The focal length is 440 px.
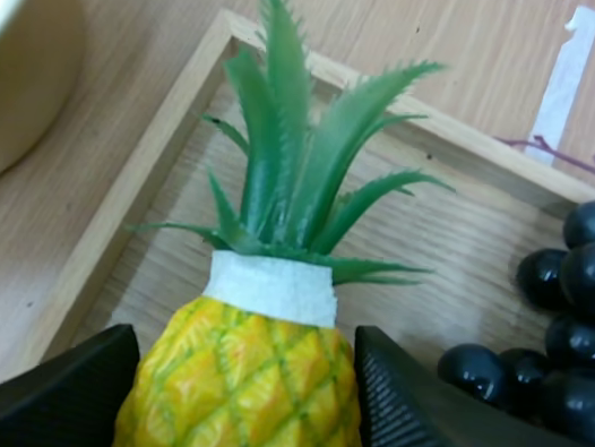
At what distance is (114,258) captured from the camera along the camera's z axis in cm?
14.1

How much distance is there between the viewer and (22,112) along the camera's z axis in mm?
135

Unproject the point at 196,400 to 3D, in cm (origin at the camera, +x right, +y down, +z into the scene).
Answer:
(-1.9, 3.3, 8.1)

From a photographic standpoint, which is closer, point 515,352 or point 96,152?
point 515,352

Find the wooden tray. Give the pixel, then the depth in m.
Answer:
(136,209), 0.141 m

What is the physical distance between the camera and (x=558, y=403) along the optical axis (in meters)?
0.108

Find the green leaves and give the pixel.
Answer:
(294, 142)

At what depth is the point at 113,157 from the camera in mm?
162

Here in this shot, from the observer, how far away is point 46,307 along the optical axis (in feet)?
0.415

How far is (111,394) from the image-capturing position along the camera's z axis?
0.100 meters

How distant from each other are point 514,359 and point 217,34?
0.141 metres

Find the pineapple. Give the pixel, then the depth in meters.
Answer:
(242,392), 0.082 meters

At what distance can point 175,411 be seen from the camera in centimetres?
8.1

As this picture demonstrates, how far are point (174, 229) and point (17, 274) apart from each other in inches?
2.29

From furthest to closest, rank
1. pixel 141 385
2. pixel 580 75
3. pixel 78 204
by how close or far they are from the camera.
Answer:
pixel 580 75 > pixel 78 204 > pixel 141 385

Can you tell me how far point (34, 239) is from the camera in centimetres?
15.4

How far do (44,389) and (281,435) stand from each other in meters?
0.044

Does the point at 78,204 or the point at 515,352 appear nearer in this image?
the point at 515,352

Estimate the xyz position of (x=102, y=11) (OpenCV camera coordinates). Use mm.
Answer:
(-78, -85, 174)

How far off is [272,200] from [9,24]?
0.230ft
